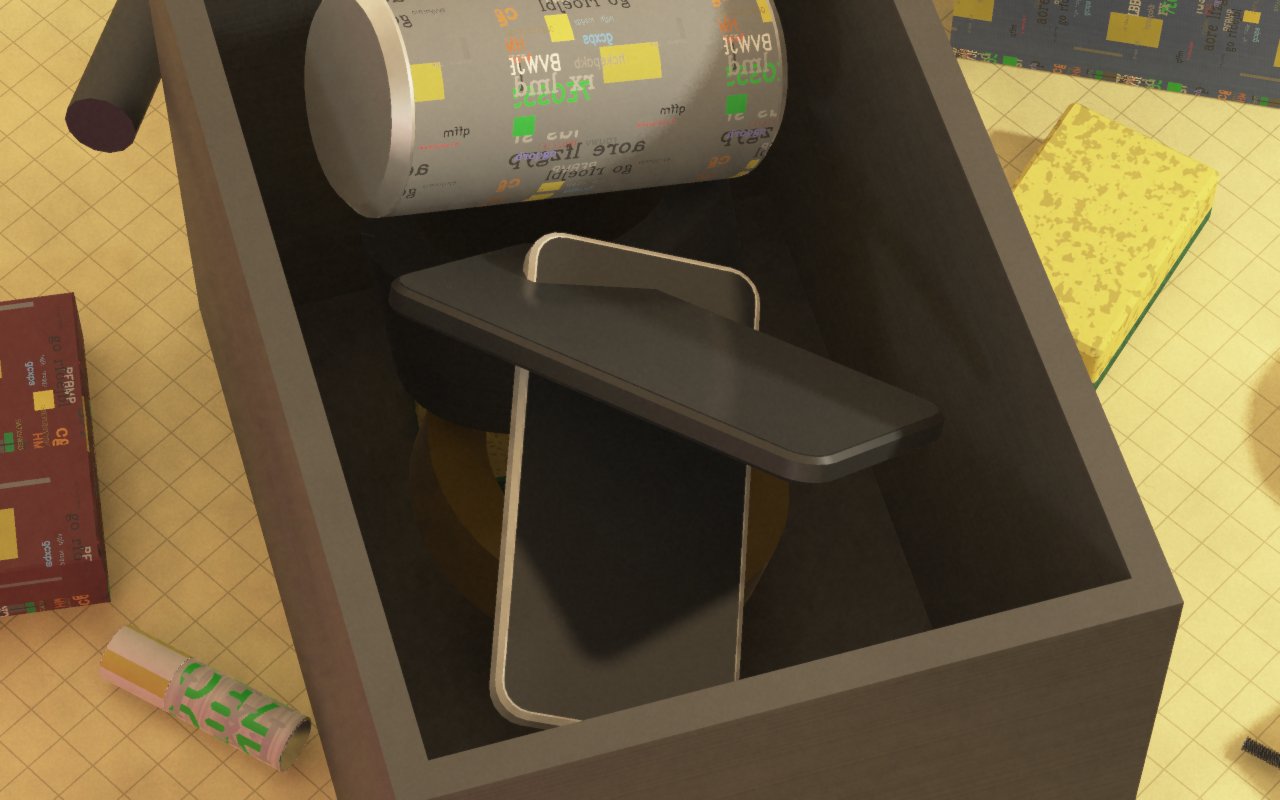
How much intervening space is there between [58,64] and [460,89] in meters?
0.318

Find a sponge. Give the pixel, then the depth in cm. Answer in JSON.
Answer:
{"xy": [1110, 224], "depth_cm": 127.1}

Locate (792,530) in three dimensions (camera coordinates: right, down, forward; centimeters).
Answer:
(4.8, 4.1, 123.6)

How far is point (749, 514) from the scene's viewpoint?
3.840 ft

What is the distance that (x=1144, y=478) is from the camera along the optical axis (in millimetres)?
1250

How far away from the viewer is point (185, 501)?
124.5 cm

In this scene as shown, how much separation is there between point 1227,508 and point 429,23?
33.4cm

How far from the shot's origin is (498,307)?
3.464 feet

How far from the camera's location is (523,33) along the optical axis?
1.067m

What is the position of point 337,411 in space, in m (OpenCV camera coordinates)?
(-0.096, 0.004, 1.259)

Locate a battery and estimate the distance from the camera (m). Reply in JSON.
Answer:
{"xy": [205, 697], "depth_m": 1.188}

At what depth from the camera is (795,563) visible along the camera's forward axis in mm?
1230

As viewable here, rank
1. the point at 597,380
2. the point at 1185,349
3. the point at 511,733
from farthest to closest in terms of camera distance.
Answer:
1. the point at 1185,349
2. the point at 511,733
3. the point at 597,380

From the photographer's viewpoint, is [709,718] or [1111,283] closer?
[709,718]

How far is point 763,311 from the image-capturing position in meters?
1.280

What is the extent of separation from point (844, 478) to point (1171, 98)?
0.621 ft

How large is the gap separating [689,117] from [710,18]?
28mm

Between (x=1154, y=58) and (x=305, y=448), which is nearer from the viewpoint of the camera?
(x=305, y=448)

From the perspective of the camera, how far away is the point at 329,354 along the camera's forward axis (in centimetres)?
127.0
